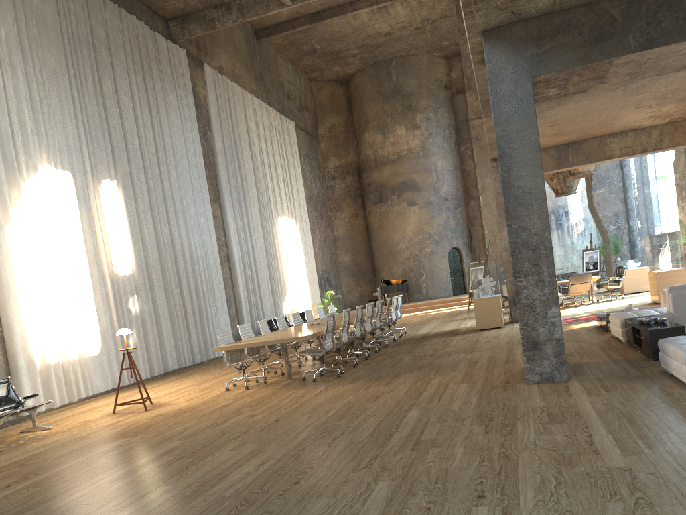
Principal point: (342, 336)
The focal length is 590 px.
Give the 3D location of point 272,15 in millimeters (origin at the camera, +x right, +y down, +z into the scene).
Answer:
(-2531, -11635, 21287)

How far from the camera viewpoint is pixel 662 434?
416 cm

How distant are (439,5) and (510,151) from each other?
19454 millimetres

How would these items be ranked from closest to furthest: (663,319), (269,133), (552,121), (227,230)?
(663,319)
(552,121)
(227,230)
(269,133)

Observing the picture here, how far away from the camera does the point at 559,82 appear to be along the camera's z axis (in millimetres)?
6547

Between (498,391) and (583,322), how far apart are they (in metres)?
6.26

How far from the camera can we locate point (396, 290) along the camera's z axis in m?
26.8

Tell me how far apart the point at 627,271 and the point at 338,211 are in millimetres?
15171

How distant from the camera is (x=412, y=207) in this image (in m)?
27.6

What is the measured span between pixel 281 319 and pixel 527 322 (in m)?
6.80

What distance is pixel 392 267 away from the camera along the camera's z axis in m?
28.4

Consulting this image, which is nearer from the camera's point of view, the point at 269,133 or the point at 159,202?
the point at 159,202

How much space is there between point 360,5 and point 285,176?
6.55 meters

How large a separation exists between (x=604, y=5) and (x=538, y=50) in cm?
73

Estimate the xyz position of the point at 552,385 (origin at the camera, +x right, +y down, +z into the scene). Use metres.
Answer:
(2.26, 0.52, 6.35)

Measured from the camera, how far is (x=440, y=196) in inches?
1085

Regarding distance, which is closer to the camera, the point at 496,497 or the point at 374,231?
the point at 496,497

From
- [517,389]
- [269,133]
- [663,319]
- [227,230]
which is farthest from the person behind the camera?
[269,133]

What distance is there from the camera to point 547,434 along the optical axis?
4583mm

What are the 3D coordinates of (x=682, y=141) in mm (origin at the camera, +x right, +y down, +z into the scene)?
(7251, -4171, 12582)

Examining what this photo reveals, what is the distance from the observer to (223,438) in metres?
6.16

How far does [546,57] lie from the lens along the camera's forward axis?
20.2 feet
